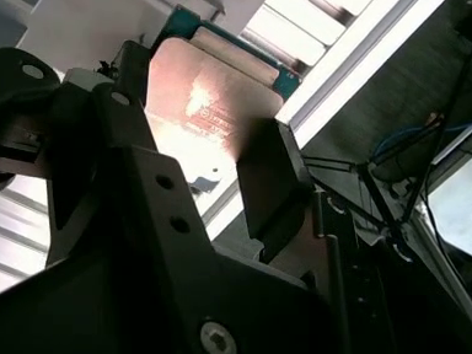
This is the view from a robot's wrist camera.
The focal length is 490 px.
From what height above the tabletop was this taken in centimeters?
27.5 cm
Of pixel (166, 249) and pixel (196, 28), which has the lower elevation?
Pixel (196, 28)
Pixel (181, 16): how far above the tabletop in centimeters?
14.8 cm
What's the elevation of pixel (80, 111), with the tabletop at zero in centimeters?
18.0 cm
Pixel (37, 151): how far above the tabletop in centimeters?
18.6 cm
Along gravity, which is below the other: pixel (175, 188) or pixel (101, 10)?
Pixel (101, 10)
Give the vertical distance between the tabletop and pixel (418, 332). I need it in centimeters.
22.2 cm
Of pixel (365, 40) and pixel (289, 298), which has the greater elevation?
Pixel (289, 298)
